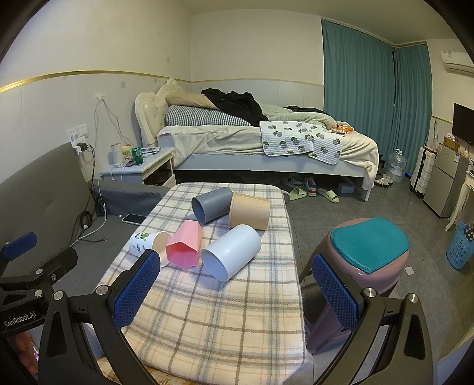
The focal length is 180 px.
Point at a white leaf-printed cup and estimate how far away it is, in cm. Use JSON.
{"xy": [145, 243], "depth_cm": 31.3}
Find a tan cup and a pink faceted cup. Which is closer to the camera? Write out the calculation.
Tan cup: at (250, 213), depth ~ 40.0 cm
Pink faceted cup: at (185, 247), depth ~ 32.1 cm
Compare the depths: 32.1 < 40.0
Closer to the camera: pink faceted cup
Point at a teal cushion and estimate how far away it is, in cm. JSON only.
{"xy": [367, 246], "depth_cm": 41.2}
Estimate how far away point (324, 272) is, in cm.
8.6
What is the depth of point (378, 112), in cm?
221.0
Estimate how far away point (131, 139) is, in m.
1.308
